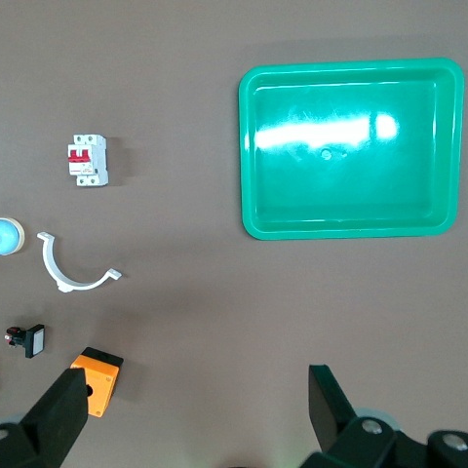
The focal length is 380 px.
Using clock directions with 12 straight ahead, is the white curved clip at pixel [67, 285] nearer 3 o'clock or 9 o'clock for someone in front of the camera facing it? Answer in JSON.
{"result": "3 o'clock"}
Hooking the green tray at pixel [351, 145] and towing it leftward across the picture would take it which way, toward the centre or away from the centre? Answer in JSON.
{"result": "toward the centre"}
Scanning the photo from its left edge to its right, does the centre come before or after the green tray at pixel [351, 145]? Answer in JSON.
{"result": "before"}
